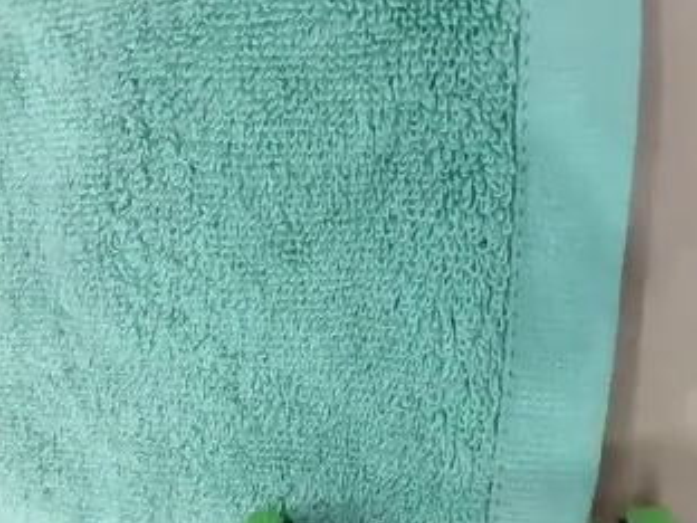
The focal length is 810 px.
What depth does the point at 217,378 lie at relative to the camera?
0.149m

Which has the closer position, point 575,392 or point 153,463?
point 575,392

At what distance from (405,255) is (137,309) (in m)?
0.052

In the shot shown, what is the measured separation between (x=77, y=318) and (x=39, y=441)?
0.033m

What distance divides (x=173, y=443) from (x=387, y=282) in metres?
0.056

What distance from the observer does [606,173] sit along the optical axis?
12.2 centimetres

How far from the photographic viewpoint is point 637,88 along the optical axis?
11.7 cm

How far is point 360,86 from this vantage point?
12.6 cm

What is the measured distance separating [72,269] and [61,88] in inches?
1.34

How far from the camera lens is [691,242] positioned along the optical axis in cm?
12.2

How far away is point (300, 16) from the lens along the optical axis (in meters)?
0.125

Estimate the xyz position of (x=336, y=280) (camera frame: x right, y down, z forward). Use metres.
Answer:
(-0.002, 0.003, 0.138)

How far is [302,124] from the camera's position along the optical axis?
0.130 m

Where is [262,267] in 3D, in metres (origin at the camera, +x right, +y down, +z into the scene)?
(-0.015, 0.001, 0.140)

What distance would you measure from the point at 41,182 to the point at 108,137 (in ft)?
0.059

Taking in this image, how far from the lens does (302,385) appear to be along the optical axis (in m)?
0.145

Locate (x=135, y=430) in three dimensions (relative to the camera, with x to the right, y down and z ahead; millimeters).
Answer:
(-43, 33, 157)

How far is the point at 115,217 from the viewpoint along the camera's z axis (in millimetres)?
144

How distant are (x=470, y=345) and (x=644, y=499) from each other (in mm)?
45

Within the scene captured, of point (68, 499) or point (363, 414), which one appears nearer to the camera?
point (363, 414)

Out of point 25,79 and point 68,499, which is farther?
point 68,499
